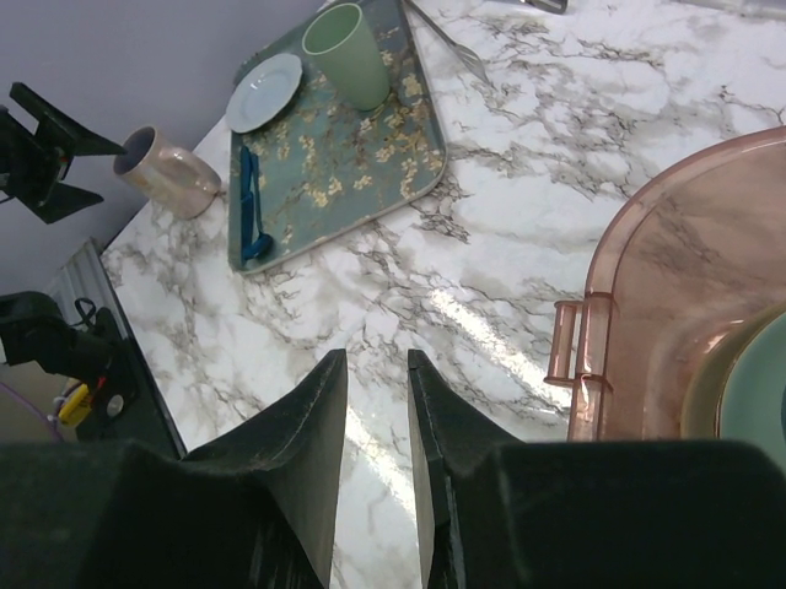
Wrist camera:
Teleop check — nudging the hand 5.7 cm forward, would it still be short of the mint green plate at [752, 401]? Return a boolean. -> false
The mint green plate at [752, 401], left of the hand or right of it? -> right
